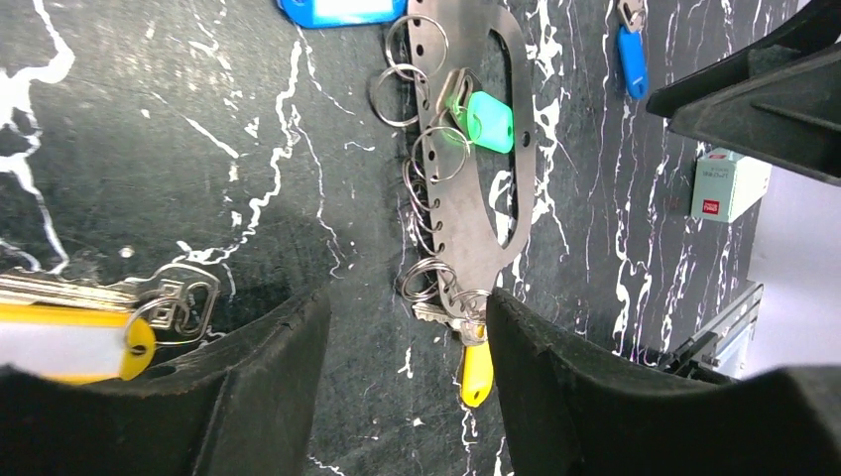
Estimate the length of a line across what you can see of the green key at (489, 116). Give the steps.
True span ≈ 2.4 cm
Edges: (488, 94), (491, 149)
Span in the image = √((491 − 488)² + (149 − 94)²) = 55 px
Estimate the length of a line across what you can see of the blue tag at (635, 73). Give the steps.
True span ≈ 4.4 cm
Edges: (627, 30), (640, 98)
Span in the image = √((640 − 627)² + (98 − 30)²) = 69 px
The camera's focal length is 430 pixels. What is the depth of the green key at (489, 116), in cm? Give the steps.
Depth = focal length × true span ÷ span in the image = 430 × 2.4 ÷ 55 = 18.8 cm
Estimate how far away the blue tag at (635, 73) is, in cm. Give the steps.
Depth = focal length × true span ÷ span in the image = 430 × 4.4 ÷ 69 = 27.4 cm
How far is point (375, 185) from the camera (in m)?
0.170
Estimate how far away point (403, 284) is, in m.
0.185
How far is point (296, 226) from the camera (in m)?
0.152
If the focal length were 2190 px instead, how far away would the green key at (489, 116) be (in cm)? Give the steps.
Depth = focal length × true span ÷ span in the image = 2190 × 2.4 ÷ 55 = 95.6 cm
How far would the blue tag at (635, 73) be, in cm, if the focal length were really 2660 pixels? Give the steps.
Depth = focal length × true span ÷ span in the image = 2660 × 4.4 ÷ 69 = 169.6 cm
